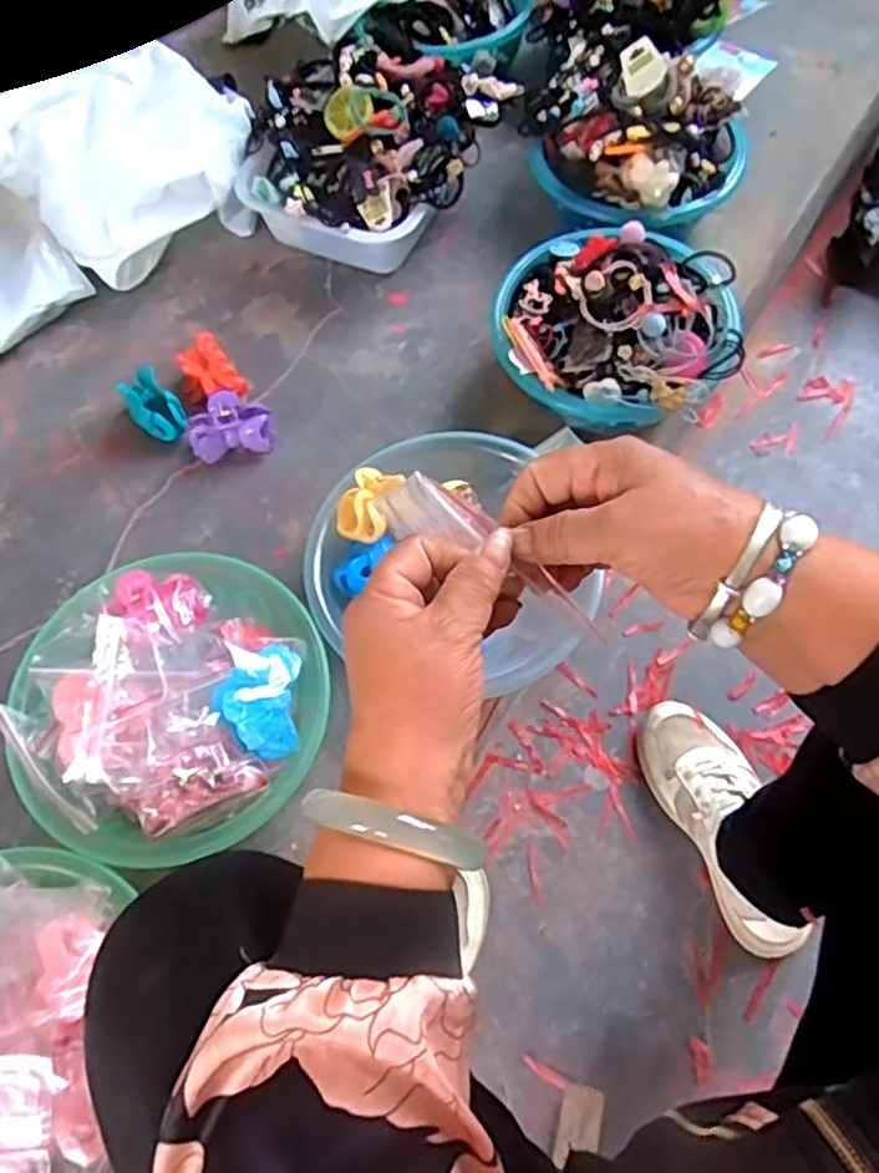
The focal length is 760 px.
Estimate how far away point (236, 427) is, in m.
0.716
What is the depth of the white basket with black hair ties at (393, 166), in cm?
83.1
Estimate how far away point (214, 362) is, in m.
0.751
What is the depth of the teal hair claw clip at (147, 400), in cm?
74.4
